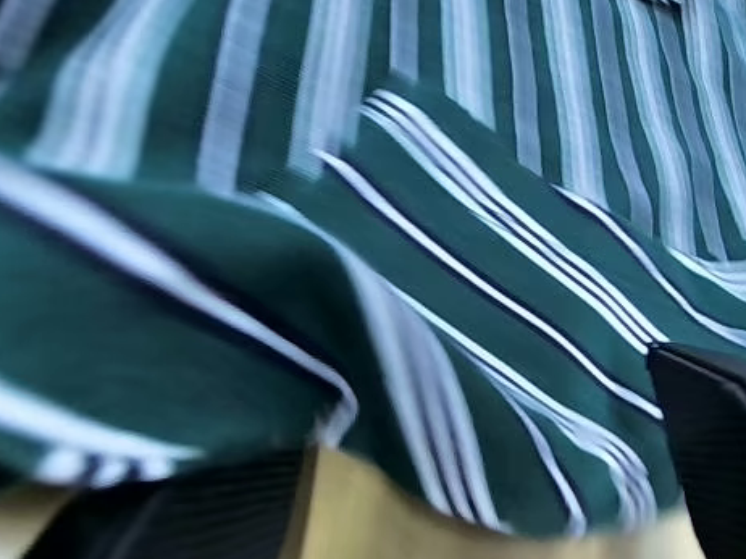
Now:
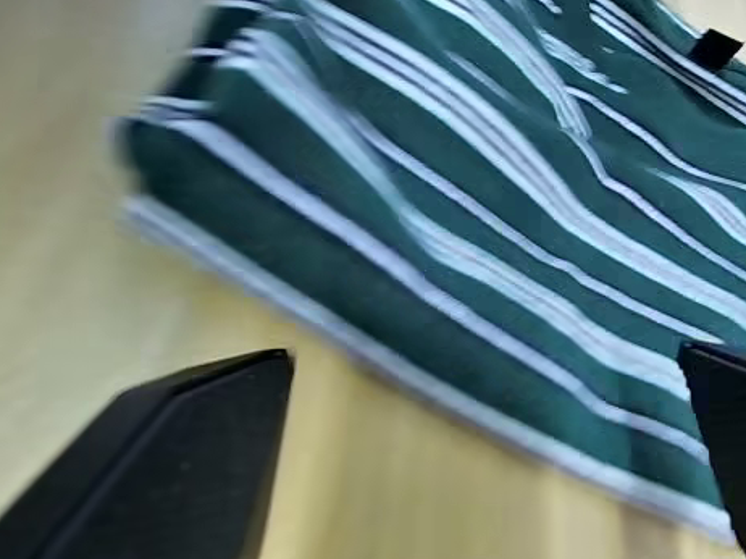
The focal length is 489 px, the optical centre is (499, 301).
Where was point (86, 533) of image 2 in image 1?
on the gripper
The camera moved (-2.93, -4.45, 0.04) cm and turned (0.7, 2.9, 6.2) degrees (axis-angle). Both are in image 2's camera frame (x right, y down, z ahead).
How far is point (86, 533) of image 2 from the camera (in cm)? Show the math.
Match in image 1: it moves with the camera, so can't triangulate
Estimated depth ≈ 5.2 cm
